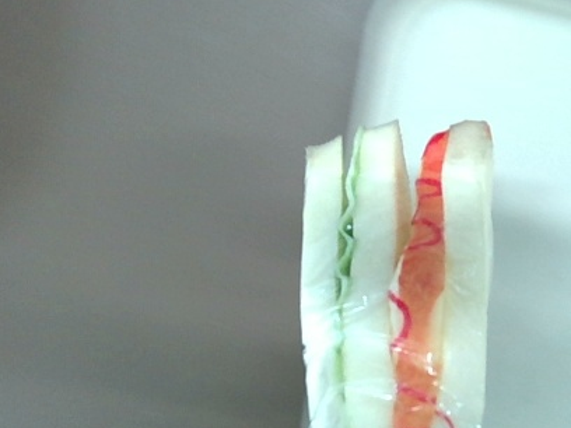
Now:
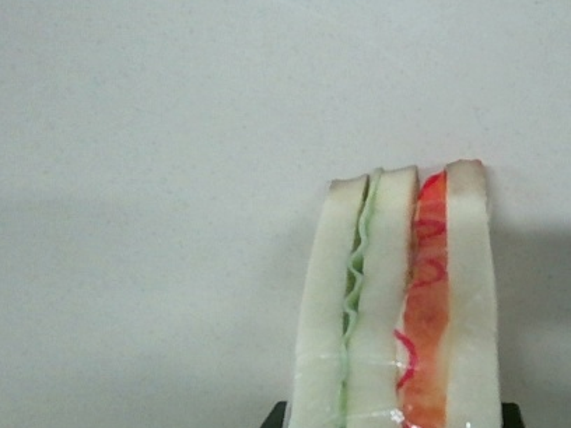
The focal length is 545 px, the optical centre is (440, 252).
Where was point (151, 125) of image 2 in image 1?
[558, 233]
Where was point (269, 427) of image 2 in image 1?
on the gripper
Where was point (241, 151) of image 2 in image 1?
out of view
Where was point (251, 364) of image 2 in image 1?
out of view
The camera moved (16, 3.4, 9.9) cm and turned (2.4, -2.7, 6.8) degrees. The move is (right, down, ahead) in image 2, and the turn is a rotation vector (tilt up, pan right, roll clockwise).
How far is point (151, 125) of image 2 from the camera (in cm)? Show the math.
Same point in image 1: (558, 233)
Lens distortion: small
With the camera's turn undone = (558, 233) rotated by (-2.4, 2.7, -6.8) degrees = (583, 240)
Disparity in x = 583 - 151 = 432 px
Pixels from centre = 583 - 440 = 143 px
Depth = (focal length * move right - pixels from centre * move ahead) / disparity = (545 * 16 - 143 * 9.9) / 432 = (8720 - 1415.7) / 432 = 7304.3 / 432 = 16.9 cm
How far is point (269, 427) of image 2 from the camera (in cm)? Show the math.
Same point in image 1: it moves with the camera, so can't triangulate
Depth ≈ 13.8 cm
